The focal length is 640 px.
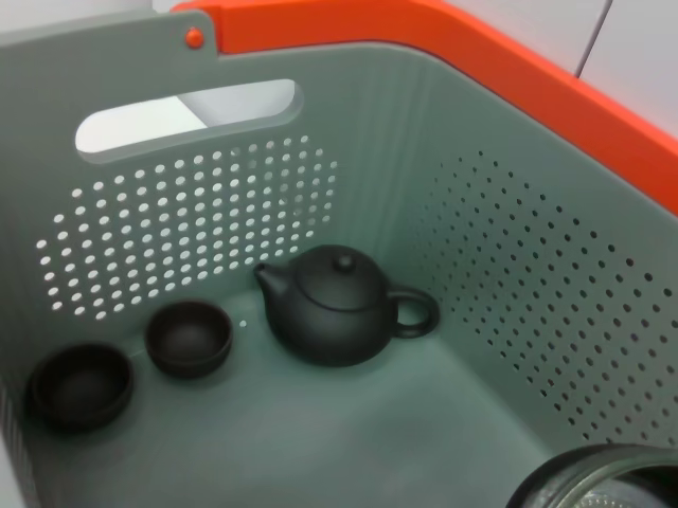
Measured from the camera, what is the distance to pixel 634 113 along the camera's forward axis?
0.270 meters

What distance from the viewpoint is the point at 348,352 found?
1.189 feet

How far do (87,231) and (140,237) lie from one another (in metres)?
0.028

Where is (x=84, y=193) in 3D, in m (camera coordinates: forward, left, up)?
(0.293, 0.118, 0.029)

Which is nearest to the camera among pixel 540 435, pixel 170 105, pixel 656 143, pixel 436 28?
pixel 656 143

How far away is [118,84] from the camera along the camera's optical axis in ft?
0.876

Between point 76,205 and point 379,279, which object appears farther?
point 379,279

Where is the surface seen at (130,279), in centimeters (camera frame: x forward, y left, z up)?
(34.2, 11.4, -1.2)

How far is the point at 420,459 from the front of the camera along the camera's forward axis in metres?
0.348

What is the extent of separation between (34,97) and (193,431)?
183mm

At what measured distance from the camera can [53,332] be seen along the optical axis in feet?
1.081

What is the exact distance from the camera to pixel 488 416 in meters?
0.374

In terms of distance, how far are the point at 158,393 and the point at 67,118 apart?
159mm

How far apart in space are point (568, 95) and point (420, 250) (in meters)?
0.140

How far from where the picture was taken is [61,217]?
0.293 meters

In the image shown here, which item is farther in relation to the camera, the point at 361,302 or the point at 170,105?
the point at 170,105

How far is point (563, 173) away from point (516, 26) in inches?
2.80

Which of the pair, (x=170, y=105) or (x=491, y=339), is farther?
(x=170, y=105)

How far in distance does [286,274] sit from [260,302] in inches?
1.60

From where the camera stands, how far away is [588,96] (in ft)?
0.894

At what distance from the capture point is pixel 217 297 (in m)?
0.391

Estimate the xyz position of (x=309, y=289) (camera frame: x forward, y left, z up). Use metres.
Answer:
(0.360, 0.020, -0.018)

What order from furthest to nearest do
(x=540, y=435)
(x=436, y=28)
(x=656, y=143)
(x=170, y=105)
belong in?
1. (x=170, y=105)
2. (x=540, y=435)
3. (x=436, y=28)
4. (x=656, y=143)
